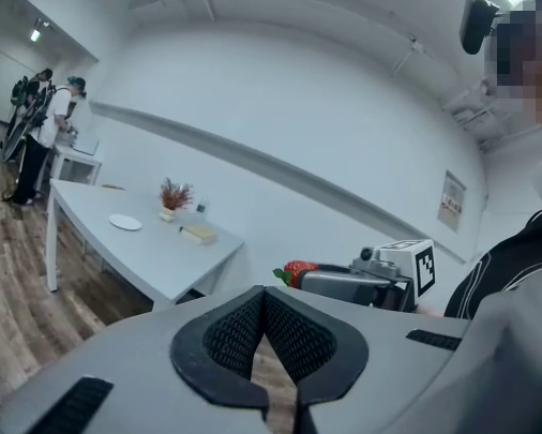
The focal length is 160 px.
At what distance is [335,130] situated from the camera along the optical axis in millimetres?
1173

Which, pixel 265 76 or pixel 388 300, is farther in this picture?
pixel 265 76

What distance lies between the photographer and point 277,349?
0.288 ft

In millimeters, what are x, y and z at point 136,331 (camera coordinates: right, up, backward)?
(-59, -53, -50)

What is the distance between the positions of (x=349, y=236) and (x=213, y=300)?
1453mm

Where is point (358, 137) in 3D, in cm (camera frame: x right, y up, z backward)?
(73.0, 64.4, -117.2)

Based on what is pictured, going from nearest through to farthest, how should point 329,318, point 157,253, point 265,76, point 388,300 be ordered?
point 329,318 < point 388,300 < point 157,253 < point 265,76

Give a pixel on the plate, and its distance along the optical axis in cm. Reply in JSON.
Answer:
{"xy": [126, 223], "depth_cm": 57.4}

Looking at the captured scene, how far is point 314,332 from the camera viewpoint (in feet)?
0.215

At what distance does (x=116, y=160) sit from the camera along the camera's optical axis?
135.7 centimetres

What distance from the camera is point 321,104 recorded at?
1.161 metres

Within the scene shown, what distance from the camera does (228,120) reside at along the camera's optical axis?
1.192 m

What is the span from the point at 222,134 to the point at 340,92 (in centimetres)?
109.6

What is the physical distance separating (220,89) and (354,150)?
129.1 cm

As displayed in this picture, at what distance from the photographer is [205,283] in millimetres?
1387

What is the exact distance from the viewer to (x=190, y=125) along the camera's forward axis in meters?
1.203

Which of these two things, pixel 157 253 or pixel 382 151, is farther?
pixel 382 151

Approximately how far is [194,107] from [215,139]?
1.205 feet
